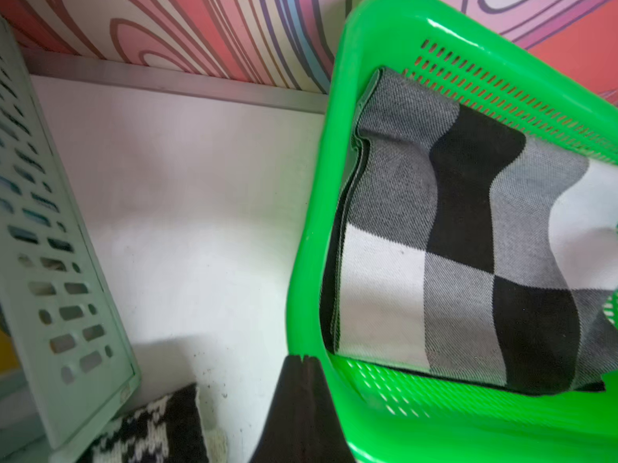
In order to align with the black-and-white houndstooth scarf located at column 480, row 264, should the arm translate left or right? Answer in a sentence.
The lateral correction needed for the black-and-white houndstooth scarf located at column 480, row 264 is to the right.
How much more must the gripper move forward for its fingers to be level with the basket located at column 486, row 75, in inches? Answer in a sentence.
The forward offset of the basket located at column 486, row 75 from the gripper's fingertips along the gripper's axis is 6.4 in.
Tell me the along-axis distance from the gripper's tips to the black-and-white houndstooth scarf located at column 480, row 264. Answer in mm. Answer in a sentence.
Ignoring sideways offset, the black-and-white houndstooth scarf located at column 480, row 264 is ahead of the fingertips along the gripper's axis by 128 mm.
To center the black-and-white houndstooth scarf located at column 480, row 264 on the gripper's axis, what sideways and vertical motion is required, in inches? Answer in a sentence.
In gripper coordinates, pointing the fingers straight at the black-and-white houndstooth scarf located at column 480, row 264 calls for a shift of 6.2 in right and 1.9 in down.
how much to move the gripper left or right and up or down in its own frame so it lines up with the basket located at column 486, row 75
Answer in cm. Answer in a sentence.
To center the basket located at column 486, row 75 on the tool axis, the gripper moves 13.9 cm right and 9.0 cm up.
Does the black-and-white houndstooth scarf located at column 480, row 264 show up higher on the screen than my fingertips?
Yes.
